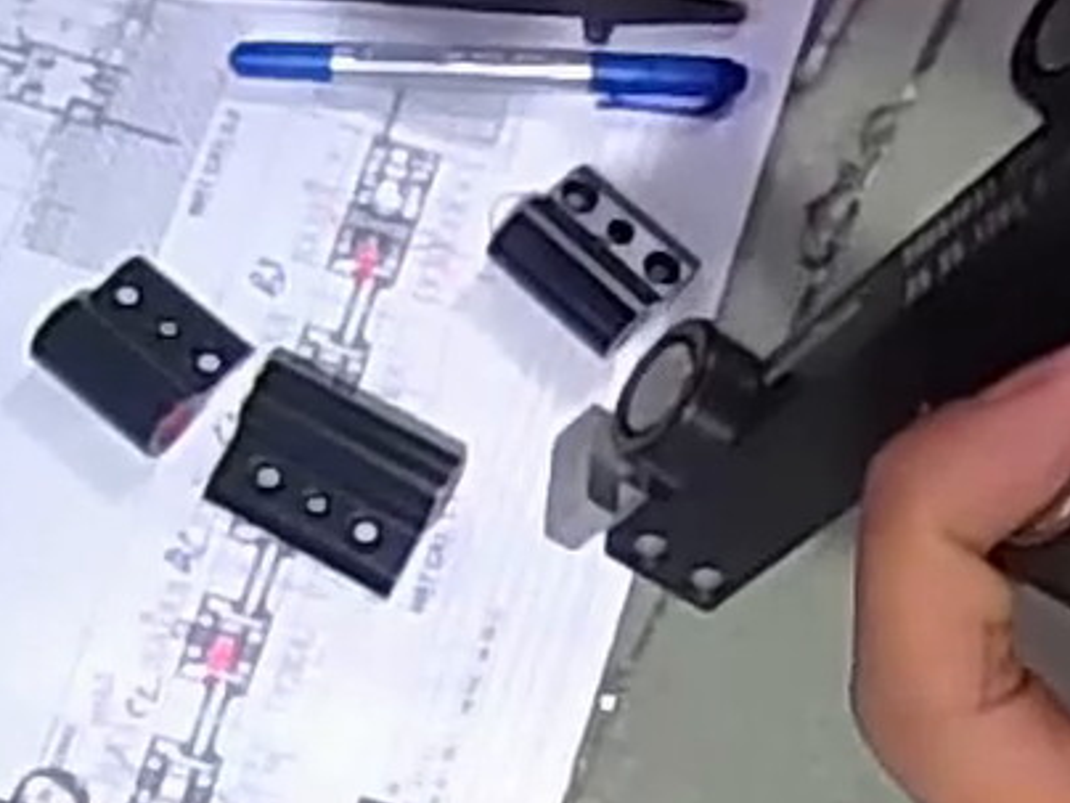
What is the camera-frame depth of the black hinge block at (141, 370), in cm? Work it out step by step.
Edge pixels: (61, 301), (199, 416)
Real size parallel to the image plane ≈ 4.5 cm
Size in the image = √((199 - 61)² + (416 - 301)²) = 180 px
Focal length ≈ 1930 px
Depth = focal length × real size / size in the image = 1930 × 4.5 / 180 = 48.2 cm
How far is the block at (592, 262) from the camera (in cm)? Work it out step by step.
Edge pixels: (523, 197), (660, 318)
Real size parallel to the image plane ≈ 4.6 cm
Size in the image = √((660 - 523)² + (318 - 197)²) = 183 px
Depth = focal length × real size / size in the image = 1930 × 4.6 / 183 = 48.5 cm
